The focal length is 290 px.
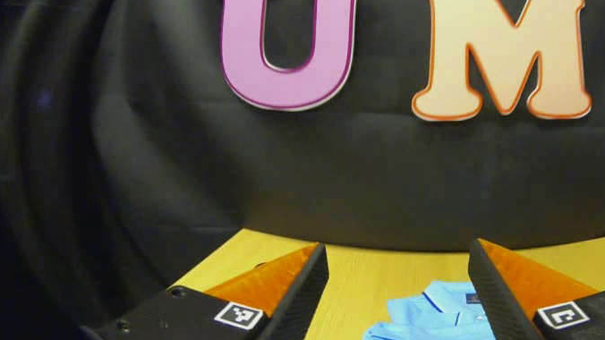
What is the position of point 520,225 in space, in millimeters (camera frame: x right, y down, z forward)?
(395, 141, 420)

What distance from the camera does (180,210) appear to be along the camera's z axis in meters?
0.67

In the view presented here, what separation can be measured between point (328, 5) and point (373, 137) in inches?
10.00

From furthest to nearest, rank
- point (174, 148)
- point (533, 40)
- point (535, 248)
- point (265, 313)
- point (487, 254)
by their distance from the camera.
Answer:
point (174, 148) > point (535, 248) > point (533, 40) > point (487, 254) > point (265, 313)

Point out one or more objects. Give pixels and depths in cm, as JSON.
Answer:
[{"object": "yellow table", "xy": [384, 273], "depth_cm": 48.5}]

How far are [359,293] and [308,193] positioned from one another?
22.4cm

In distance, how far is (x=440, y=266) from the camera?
47.2cm

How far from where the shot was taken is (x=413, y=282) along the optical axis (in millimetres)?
448

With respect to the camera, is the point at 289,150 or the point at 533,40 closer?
the point at 533,40

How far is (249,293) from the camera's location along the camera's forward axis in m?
0.10

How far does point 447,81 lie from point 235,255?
0.55 meters

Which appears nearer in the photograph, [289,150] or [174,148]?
[289,150]

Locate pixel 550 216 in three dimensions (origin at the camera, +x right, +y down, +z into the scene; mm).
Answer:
(454, 130, 390)

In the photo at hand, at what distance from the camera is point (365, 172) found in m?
0.48

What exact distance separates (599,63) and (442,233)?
0.47m

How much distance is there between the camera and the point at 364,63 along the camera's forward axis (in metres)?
0.40

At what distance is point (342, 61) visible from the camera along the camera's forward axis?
1.348ft

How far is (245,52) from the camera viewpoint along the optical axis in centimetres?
46.2
